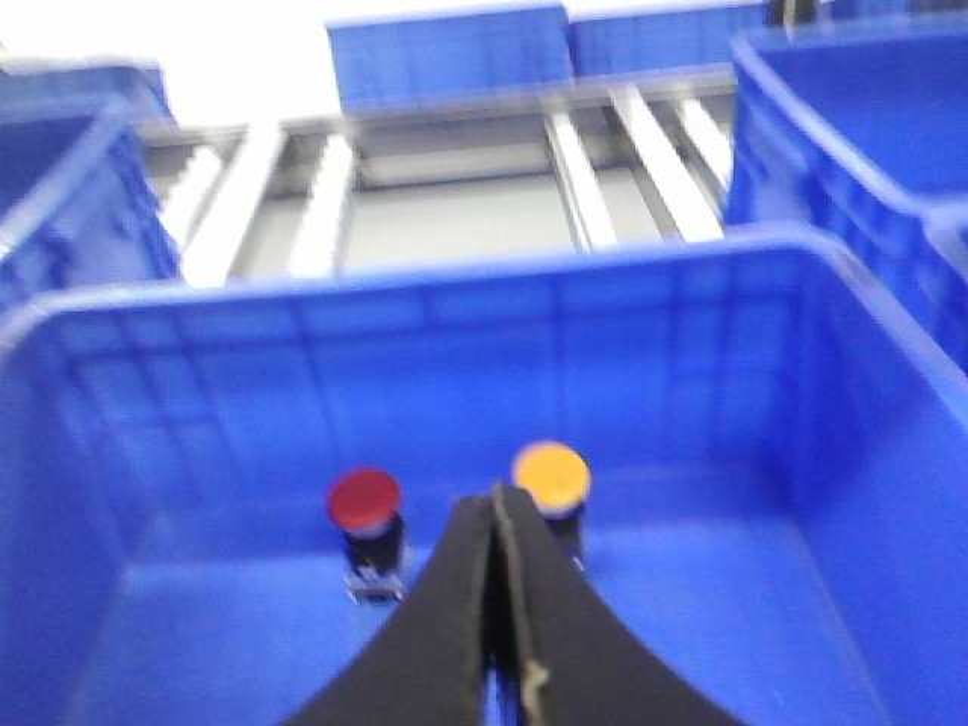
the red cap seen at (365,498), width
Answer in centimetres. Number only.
3.7
